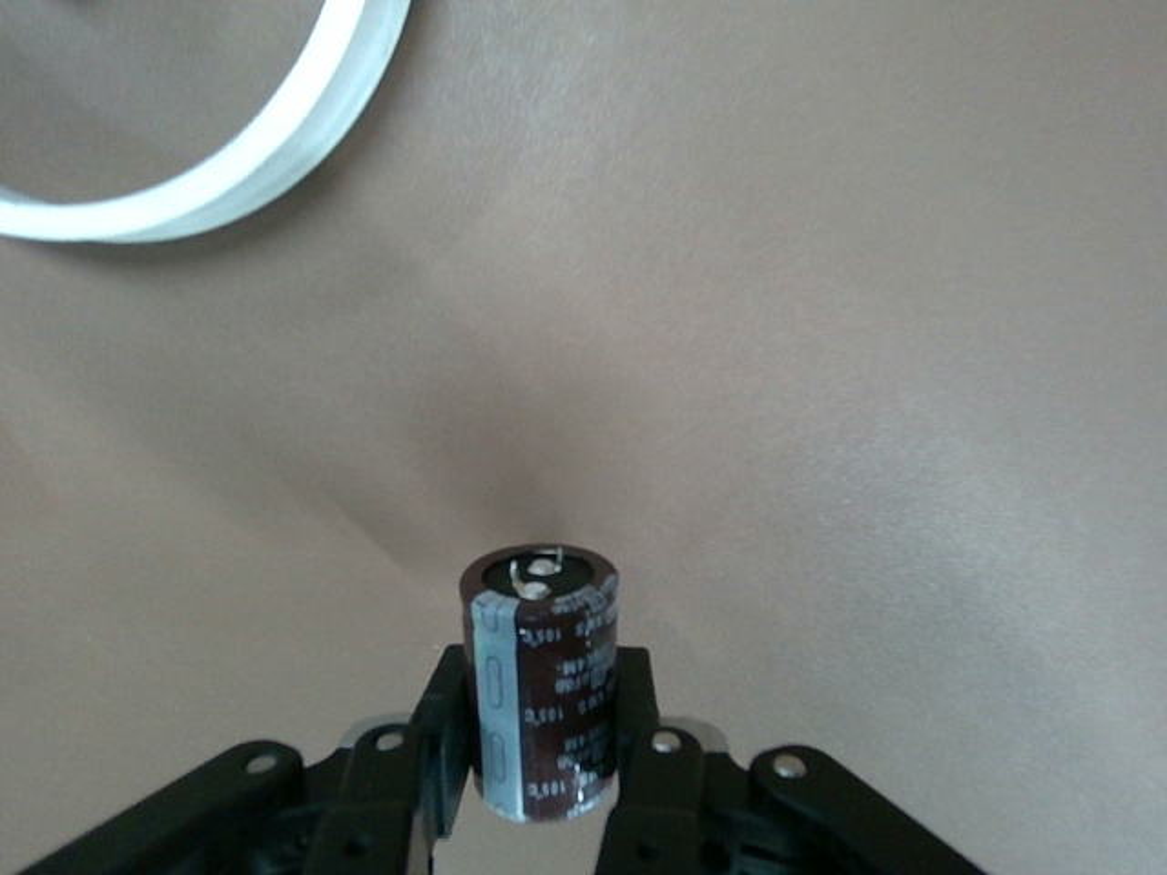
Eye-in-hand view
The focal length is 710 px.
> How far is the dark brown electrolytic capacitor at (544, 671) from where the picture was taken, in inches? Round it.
5 inches
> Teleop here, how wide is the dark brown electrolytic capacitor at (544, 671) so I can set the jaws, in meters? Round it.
0.03 meters
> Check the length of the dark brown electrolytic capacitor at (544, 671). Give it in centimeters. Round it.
5 centimeters
